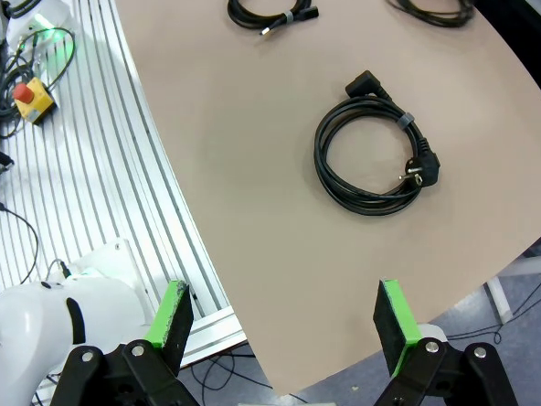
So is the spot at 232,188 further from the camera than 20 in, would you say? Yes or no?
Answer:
no
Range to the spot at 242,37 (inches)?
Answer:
roughly 17.8 in
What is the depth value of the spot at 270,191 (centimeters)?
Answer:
roughly 39.4 cm
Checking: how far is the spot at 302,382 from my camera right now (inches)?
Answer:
roughly 13.4 in
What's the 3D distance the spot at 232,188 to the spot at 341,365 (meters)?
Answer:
roughly 0.245 m
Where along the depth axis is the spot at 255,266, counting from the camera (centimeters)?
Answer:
roughly 37.5 cm
